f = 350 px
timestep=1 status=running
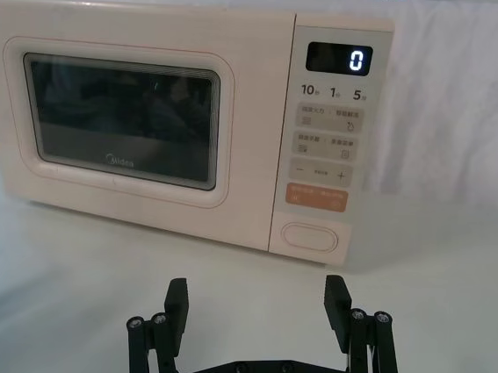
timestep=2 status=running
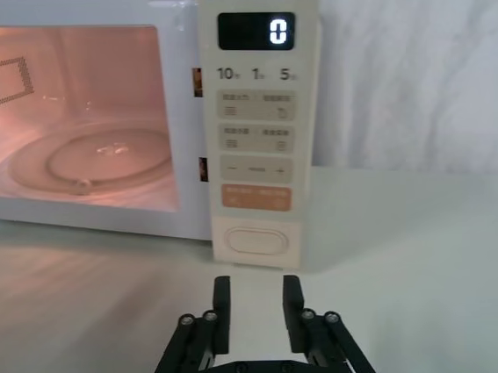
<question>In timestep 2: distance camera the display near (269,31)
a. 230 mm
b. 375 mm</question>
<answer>a</answer>
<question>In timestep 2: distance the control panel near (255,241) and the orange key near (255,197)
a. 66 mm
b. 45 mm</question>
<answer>b</answer>
